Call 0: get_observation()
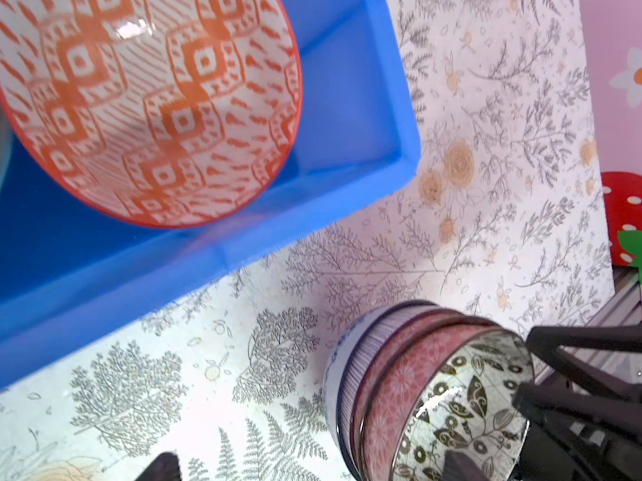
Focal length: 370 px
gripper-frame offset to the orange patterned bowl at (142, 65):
Left: 0.081 m; up: 0.085 m; forward: 0.143 m
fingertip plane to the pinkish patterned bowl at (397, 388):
0.074 m
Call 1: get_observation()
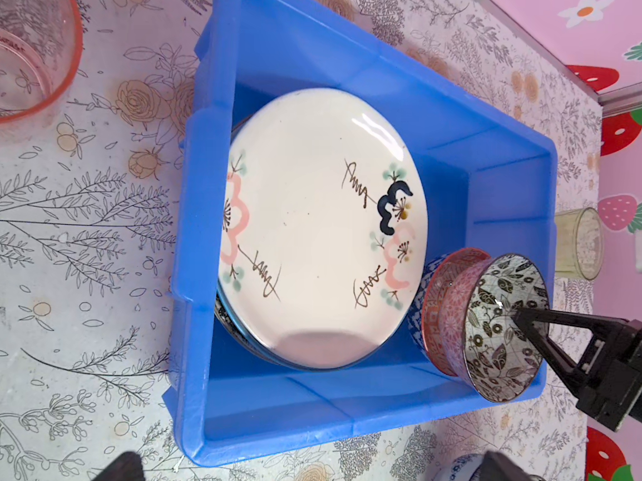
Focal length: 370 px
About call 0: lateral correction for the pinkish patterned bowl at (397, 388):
Right: 0.042 m
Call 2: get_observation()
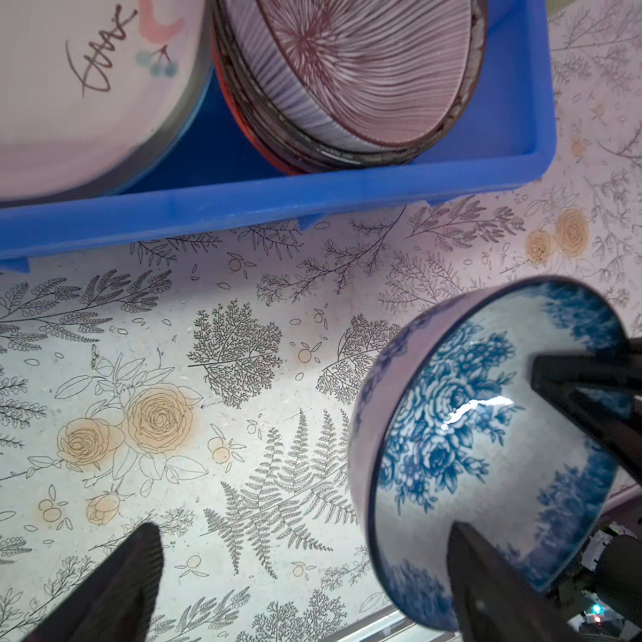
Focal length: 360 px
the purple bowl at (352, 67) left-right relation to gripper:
Right
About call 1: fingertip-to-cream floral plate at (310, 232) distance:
0.214 m
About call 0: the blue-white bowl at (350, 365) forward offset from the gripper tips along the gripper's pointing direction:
0.104 m
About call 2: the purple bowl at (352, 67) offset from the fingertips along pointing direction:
0.156 m
